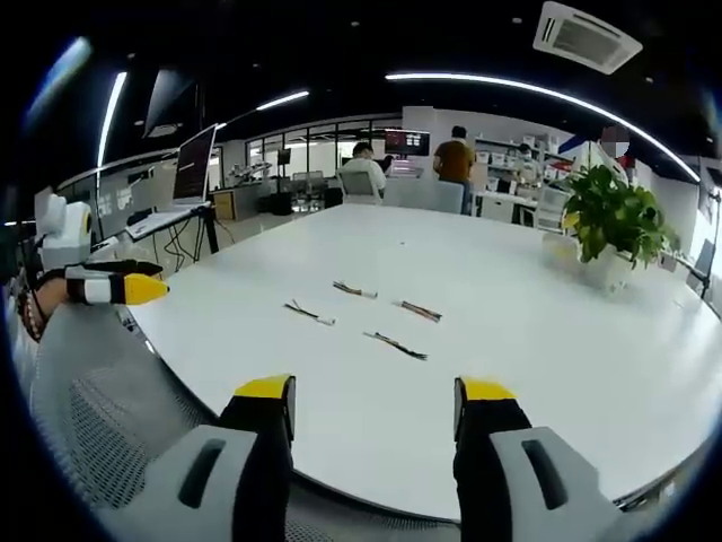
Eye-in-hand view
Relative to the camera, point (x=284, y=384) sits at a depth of 9.9 cm.
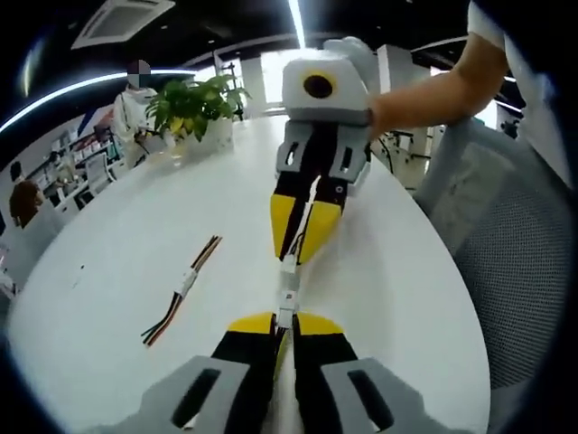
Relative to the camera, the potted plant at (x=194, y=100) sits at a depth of 47.6 cm.
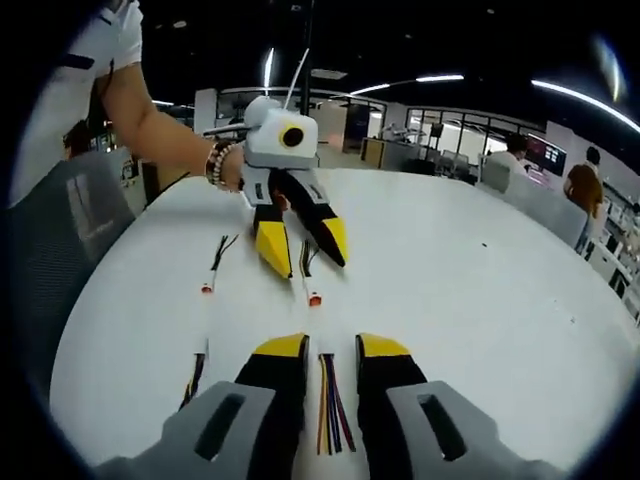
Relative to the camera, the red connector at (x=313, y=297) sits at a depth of 17.2 cm.
